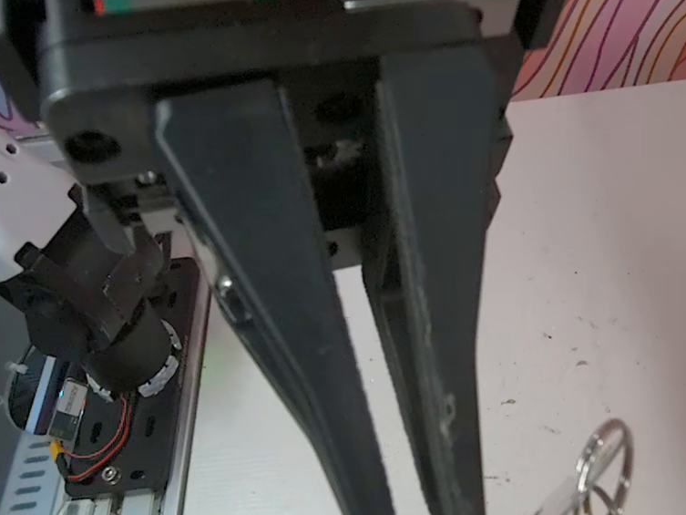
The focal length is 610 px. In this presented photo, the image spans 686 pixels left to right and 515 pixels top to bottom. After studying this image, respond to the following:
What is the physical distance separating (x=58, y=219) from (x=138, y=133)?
1.009 feet

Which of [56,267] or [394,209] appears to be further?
[56,267]

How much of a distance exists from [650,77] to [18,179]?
627 millimetres

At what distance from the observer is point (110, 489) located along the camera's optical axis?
43.2cm

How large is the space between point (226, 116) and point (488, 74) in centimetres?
4.3

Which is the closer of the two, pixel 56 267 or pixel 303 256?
pixel 303 256

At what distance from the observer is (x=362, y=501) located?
91 millimetres

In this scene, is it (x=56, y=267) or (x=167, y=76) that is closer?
(x=167, y=76)

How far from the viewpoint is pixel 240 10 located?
4.13 inches

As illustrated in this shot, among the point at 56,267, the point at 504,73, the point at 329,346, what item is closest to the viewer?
the point at 329,346

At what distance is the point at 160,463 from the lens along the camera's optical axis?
43.7 cm

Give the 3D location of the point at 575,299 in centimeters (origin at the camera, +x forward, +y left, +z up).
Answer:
(47.4, -18.8, -3.2)

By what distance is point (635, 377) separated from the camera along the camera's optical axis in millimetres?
422

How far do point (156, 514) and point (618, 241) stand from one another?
1.353ft

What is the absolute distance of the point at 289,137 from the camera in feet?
0.322

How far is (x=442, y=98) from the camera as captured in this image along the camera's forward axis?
0.102 metres

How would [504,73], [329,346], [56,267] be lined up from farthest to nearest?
[56,267], [504,73], [329,346]

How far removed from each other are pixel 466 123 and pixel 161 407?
0.413m

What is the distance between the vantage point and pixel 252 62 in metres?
0.101

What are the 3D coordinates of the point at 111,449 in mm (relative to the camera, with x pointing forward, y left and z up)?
(445, 160, -129)

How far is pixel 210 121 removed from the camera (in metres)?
0.098

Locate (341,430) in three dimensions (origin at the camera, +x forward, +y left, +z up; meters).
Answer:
(0.092, 0.000, -0.025)
